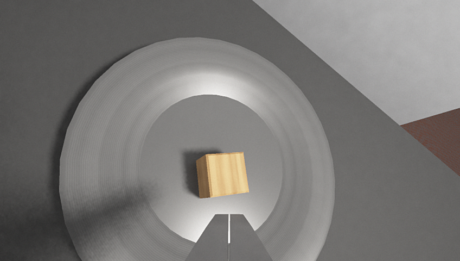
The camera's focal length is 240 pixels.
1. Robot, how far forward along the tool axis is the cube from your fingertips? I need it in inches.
2.1
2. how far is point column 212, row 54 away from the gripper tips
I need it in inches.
6.0
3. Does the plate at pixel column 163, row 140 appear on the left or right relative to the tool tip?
left
